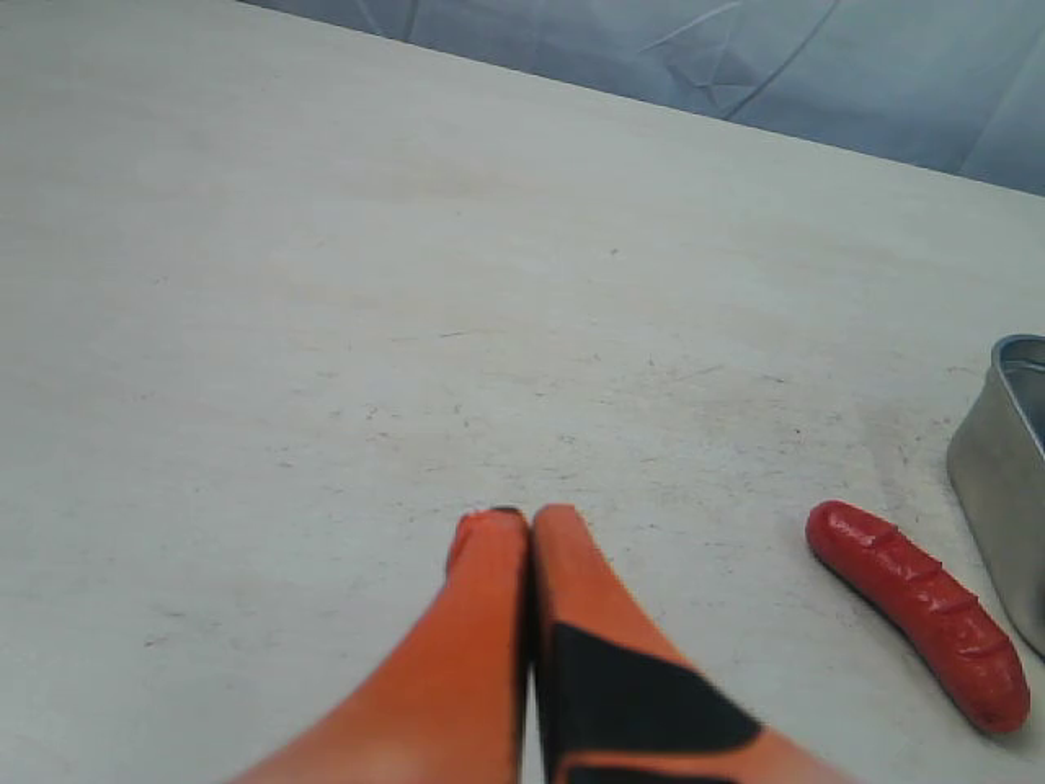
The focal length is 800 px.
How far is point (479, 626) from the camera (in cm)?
8.3
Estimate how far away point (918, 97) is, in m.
0.694
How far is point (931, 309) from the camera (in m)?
0.495
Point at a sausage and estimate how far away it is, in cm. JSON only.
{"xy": [964, 645], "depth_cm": 27.8}
